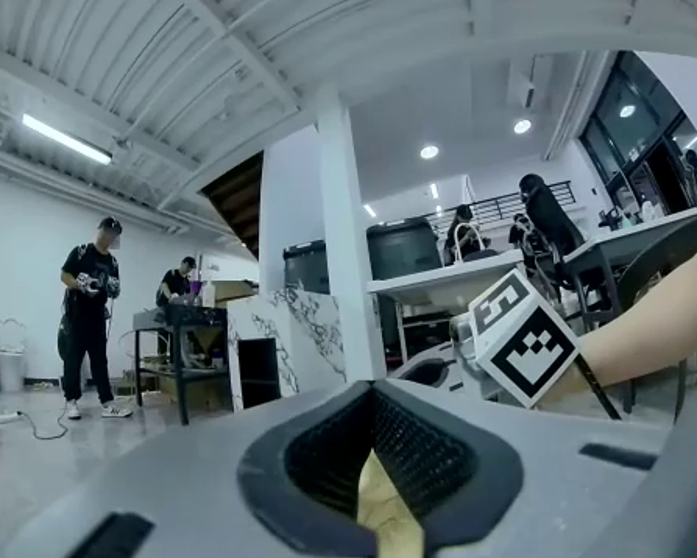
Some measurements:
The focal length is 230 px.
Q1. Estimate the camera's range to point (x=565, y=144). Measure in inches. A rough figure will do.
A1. About 194 inches

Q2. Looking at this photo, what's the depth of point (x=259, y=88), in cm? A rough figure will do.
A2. About 187 centimetres

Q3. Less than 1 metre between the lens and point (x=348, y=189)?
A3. No

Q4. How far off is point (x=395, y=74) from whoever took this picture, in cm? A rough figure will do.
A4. About 164 centimetres

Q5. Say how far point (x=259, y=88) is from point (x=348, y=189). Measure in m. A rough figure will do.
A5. About 1.60 metres

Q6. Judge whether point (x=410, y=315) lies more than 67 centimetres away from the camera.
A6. Yes

